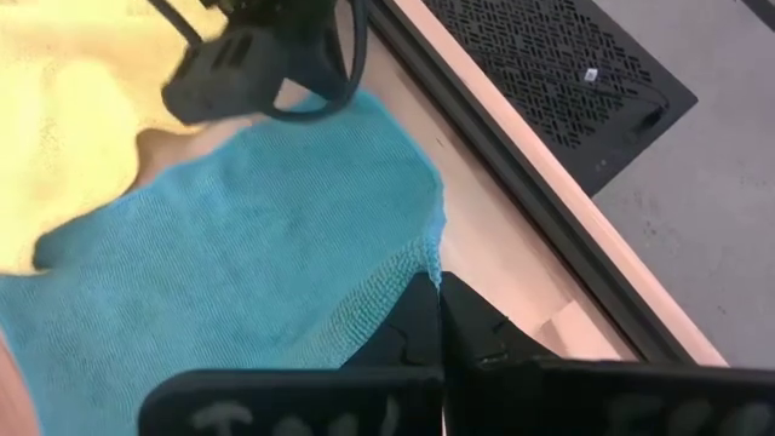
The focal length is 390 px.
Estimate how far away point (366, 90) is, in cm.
28.6
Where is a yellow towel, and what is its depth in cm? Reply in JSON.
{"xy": [90, 50], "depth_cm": 27.9}
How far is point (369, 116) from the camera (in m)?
0.279
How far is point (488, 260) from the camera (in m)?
0.264
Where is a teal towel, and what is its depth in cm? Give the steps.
Pixel: (240, 268)
Endpoints: (15, 356), (441, 189)
Size in pixels = sqrt((441 - 15)**2 + (356 - 189)**2) = 458 px
Physical size ~ 29.7 cm
Distance = focal length * physical size / size in pixels = 390 * 29.7 / 458 = 25.3 cm
